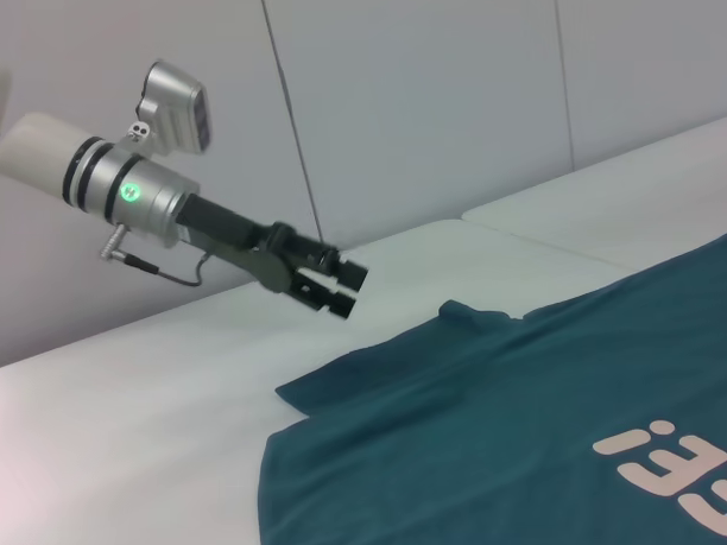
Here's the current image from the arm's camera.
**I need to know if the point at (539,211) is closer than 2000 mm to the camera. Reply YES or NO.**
YES

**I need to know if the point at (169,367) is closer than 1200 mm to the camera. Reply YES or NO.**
YES

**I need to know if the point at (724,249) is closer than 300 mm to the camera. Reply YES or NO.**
NO

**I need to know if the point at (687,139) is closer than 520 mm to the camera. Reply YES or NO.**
NO

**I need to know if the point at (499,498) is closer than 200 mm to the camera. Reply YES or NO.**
NO

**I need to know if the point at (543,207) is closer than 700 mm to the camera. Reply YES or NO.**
NO

